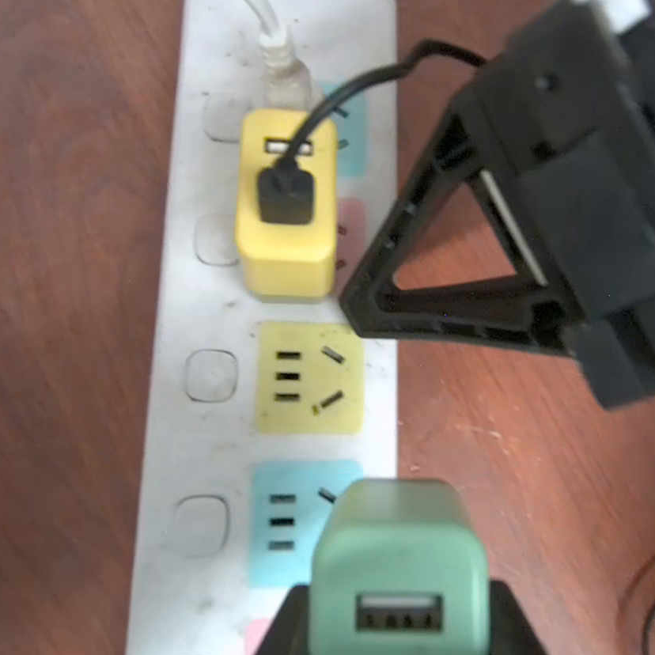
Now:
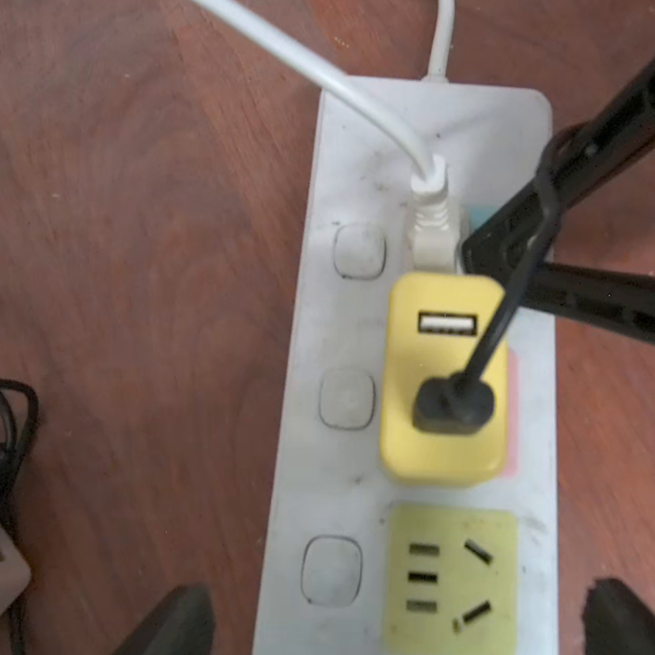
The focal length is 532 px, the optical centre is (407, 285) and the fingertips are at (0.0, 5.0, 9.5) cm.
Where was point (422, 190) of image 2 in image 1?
[269, 45]
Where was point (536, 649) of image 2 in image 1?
[379, 422]
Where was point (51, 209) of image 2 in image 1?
out of view
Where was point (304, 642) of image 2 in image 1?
[190, 430]
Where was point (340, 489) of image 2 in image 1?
[216, 312]
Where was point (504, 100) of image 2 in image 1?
out of view
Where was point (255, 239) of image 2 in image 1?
[133, 118]
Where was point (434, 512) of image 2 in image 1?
[296, 326]
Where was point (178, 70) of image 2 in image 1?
out of view
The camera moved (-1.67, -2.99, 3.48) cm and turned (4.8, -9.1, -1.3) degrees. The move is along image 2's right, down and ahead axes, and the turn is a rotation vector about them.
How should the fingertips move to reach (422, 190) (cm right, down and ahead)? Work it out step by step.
In image 1: (269, 45)
Lens distortion: small, but non-square pixels can throw off triangulation
Estimated depth ≈ 13.8 cm
Right of the camera ≈ 0.4 cm
Down from the camera ≈ -2.3 cm
Offset = (right, down, depth) - fingertips = (0.4, -2.3, 13.8) - (0.0, 5.0, 9.5) = (0.4, -7.3, 4.3) cm
Between the fingers? no
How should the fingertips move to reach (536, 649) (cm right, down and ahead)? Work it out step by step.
In image 1: (379, 422)
Lens distortion: small
With the camera's turn undone = (379, 422) rotated by (-4.8, 9.1, 1.3) degrees = (460, 472)
Parallax in y = 472 - 649 = -177 px
Pixels from centre = 472 - 285 = 187 px
Depth = (focal length * move down - pixels from centre * move ahead) / parallax = (532 * (-2.99) - 187 * 3.48) / (-177) = (-1590.68 - 650.76) / (-177) = -2241.44 / (-177) = 12.7 cm
Right of the camera ≈ 3.1 cm
Down from the camera ≈ 8.2 cm
Offset = (right, down, depth) - fingertips = (3.1, 8.2, 12.7) - (0.0, 5.0, 9.5) = (3.1, 3.2, 3.2) cm
Between the fingers? no
